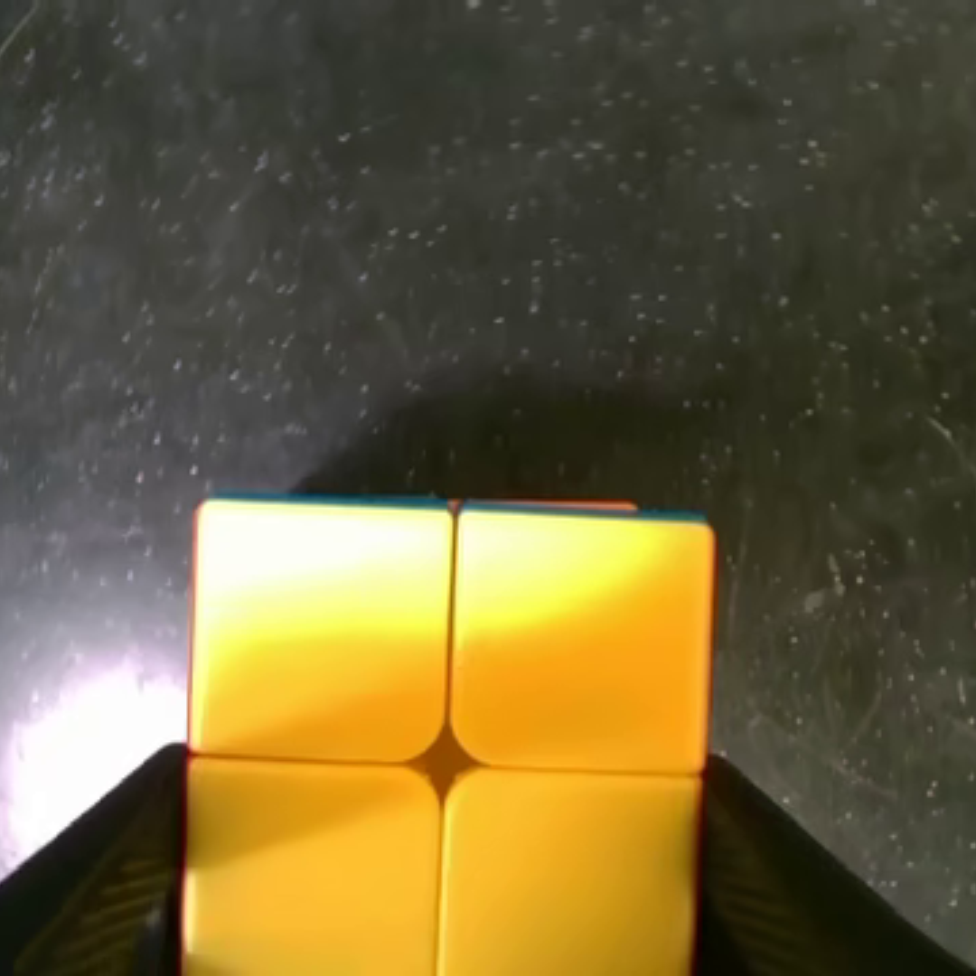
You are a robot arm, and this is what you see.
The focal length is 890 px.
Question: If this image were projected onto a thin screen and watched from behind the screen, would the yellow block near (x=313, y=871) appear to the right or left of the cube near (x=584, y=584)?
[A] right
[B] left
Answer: [A] right

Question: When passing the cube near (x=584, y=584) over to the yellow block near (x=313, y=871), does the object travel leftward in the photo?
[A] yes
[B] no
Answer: [A] yes

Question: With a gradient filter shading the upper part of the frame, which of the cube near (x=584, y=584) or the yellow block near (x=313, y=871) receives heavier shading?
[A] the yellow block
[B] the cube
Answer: [B] the cube

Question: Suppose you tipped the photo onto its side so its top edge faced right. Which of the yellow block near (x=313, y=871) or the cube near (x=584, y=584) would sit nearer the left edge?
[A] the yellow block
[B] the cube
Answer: [A] the yellow block

